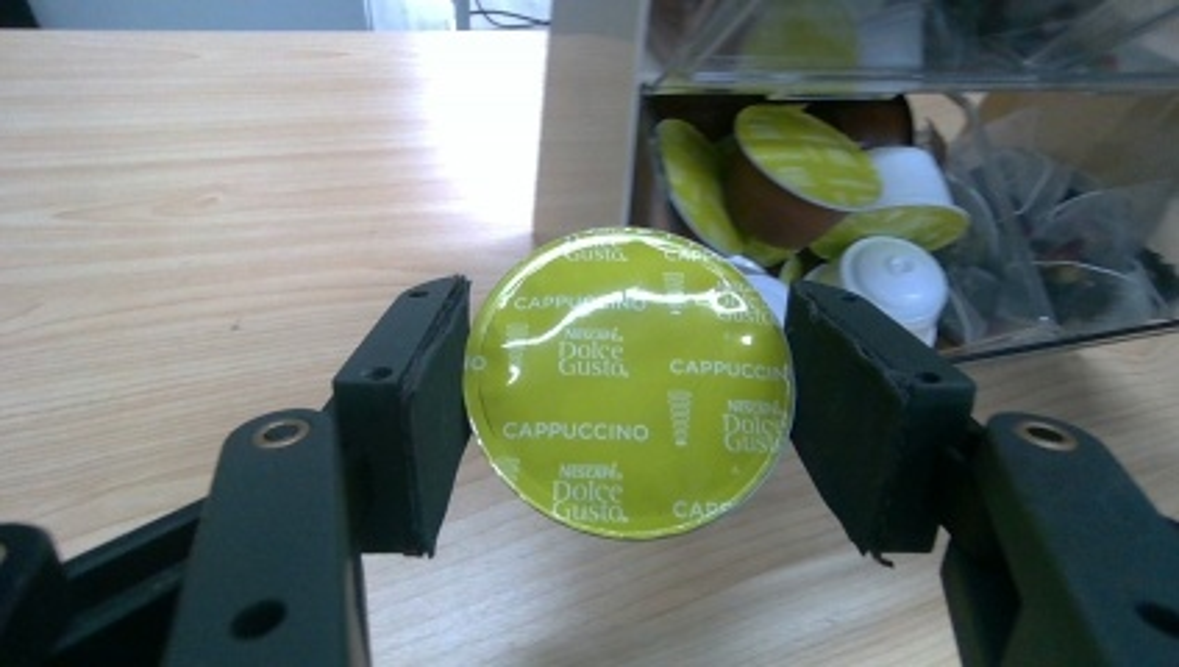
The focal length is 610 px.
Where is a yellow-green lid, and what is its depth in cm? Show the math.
Position in the image: (627, 382)
Opposite edges: (465, 383), (791, 383)
Apparent size = 791 − 465 = 326 px
Physical size ≈ 4.8 cm
Depth = focal length × physical size / apparent size = 610 × 4.8 / 326 = 9.0 cm
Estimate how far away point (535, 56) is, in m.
0.453
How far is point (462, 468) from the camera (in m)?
0.219
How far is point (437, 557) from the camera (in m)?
0.197
